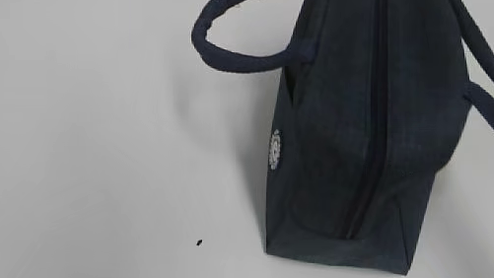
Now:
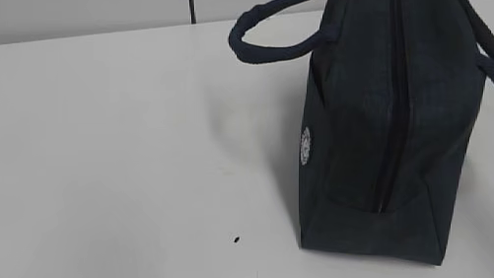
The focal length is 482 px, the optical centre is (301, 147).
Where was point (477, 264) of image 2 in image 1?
[443, 273]
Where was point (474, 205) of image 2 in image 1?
[446, 209]
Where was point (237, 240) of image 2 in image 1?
[199, 242]
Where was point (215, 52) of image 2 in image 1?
[181, 18]
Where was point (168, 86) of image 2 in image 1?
[128, 57]
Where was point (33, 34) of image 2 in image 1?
out of view
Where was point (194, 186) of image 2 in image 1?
[156, 178]
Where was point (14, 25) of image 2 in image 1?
out of view
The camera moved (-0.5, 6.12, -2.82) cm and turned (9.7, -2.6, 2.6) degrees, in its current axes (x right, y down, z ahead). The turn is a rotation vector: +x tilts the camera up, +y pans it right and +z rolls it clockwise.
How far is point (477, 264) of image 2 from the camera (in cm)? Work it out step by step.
In image 1: (443, 273)
Lens distortion: small
Corrected for the turn = (443, 273) rotated by (-9.7, 2.6, -2.6) degrees = (485, 360)
Shift in y = 360 − 264 = 96 px
Pixels from centre = 360 − 147 = 213 px
Depth = (focal length × move down − pixels from centre × move ahead) ÷ shift = (482 × 6.12 − 213 × (-2.82)) ÷ 96 = (2949.84 − (-600.66)) ÷ 96 = 3550.5 ÷ 96 = 37.0 cm
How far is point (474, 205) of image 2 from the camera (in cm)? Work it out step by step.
In image 1: (446, 209)
Lens distortion: small
Corrected for the turn = (446, 209) rotated by (-9.7, 2.6, -2.6) degrees = (481, 289)
Shift in y = 289 − 205 = 84 px
Pixels from centre = 289 − 147 = 142 px
Depth = (focal length × move down − pixels from centre × move ahead) ÷ shift = (482 × 6.12 − 142 × (-2.82)) ÷ 84 = (2949.84 − (-400.44)) ÷ 84 = 3350.28 ÷ 84 = 39.9 cm
